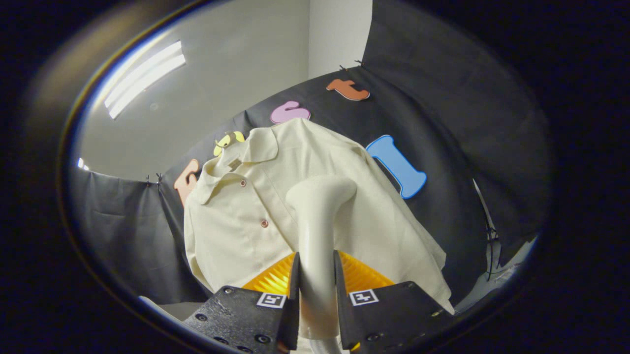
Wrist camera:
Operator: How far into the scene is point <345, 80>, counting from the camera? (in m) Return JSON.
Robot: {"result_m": 0.816}
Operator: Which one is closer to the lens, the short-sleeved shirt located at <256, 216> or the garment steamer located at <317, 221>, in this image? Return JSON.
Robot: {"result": "garment steamer"}
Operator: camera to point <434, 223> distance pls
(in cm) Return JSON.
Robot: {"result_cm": 47.6}
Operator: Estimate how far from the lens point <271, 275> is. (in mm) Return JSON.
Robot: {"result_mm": 93}
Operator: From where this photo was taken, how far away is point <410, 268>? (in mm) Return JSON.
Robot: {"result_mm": 174}
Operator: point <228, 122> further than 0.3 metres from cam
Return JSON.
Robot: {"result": true}
